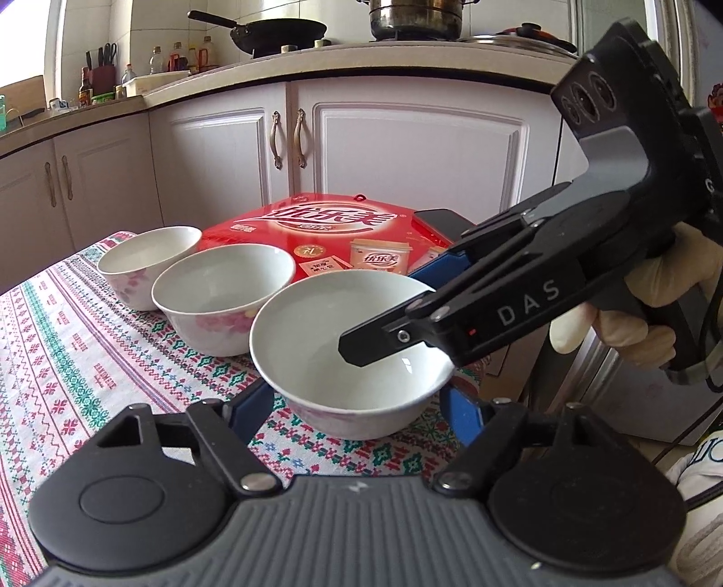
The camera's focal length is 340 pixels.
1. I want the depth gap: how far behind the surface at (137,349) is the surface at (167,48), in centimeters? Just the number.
70.8
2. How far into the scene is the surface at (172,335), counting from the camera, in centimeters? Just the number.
25.1
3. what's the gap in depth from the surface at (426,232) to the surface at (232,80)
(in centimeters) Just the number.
15.6
